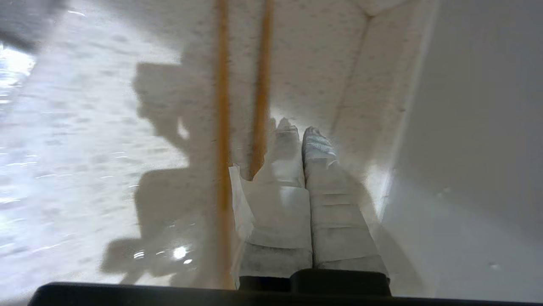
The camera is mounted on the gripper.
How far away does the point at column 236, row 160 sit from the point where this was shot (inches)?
6.5
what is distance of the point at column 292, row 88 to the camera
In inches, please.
7.2
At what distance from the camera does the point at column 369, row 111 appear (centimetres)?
18.2
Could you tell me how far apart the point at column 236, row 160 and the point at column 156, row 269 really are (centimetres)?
7.2
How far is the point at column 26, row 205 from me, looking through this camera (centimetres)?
11.1
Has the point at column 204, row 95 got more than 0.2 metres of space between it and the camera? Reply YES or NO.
NO
